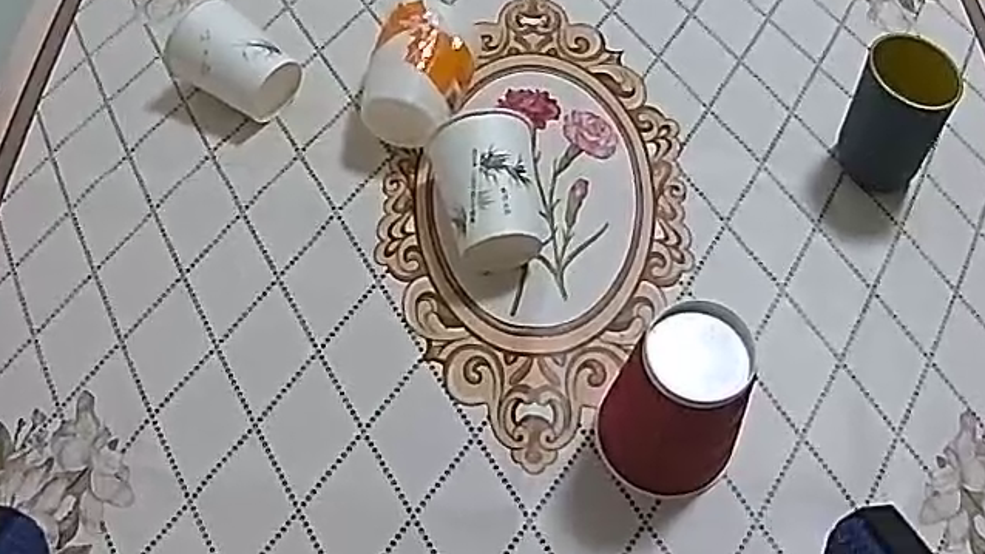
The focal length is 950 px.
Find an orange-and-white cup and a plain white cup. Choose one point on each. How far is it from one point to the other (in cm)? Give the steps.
Orange-and-white cup: pixel (420, 68), depth: about 63.5 cm
Plain white cup: pixel (213, 53), depth: about 66.8 cm
Difference in the image plane: about 15.2 cm
Depth difference = 66.8 - 63.5 = 3.3 cm
Total distance = sqrt(difference in the image plane^2 + depth difference^2) = sqrt(15.2^2 + 3.3^2) = 15.6 cm
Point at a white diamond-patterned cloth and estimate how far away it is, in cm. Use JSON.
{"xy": [291, 534], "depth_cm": 52.3}
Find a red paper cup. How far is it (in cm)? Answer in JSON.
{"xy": [669, 423], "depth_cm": 46.4}
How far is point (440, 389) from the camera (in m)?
0.572
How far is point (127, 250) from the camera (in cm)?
64.0
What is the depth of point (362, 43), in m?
0.743
